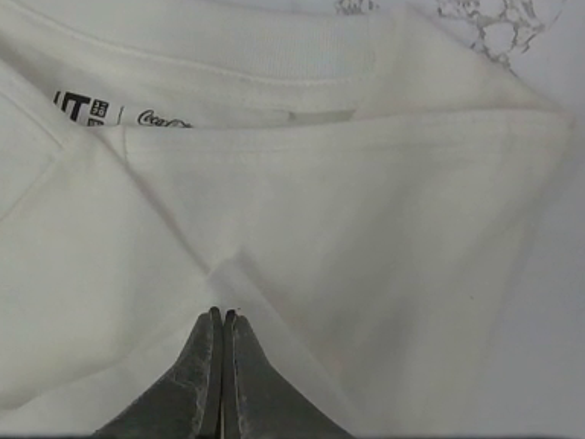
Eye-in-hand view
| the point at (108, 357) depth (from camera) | 16.3 centimeters |
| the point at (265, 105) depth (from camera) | 17.4 centimeters |
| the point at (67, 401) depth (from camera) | 16.2 centimeters |
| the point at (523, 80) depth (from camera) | 17.5 centimeters |
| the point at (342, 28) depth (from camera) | 17.7 centimeters |
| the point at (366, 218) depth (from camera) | 16.3 centimeters |
